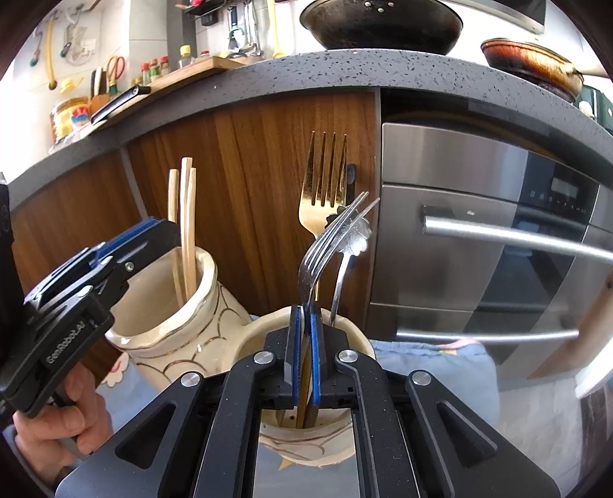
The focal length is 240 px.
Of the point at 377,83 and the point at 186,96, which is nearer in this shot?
the point at 377,83

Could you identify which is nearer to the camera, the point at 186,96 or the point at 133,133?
the point at 186,96

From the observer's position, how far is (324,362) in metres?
0.078

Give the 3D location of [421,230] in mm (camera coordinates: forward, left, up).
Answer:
(289, -154, 31)

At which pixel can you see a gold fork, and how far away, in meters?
(322, 191), 0.136 meters

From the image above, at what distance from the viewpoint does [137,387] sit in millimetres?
190

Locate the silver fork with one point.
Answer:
[312, 256]

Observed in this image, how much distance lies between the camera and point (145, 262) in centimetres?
10.6

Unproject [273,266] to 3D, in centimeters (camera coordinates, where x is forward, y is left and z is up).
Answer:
(40.6, 5.8, -2.2)

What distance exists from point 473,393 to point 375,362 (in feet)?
0.649

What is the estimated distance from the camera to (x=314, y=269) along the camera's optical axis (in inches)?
5.05

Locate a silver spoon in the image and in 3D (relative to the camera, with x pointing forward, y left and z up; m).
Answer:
(351, 245), at (0.126, -0.024, 0.004)

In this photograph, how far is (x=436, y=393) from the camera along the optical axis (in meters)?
0.055

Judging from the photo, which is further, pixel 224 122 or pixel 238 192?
pixel 238 192

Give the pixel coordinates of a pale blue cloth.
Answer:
[433,367]

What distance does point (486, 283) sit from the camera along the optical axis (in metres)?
0.300

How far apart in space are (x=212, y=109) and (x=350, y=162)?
20.4 centimetres

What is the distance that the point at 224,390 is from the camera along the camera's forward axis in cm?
6.0

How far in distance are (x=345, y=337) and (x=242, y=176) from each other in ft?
0.959

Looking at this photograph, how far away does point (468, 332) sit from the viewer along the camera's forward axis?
0.348 metres

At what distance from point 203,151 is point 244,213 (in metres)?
0.118
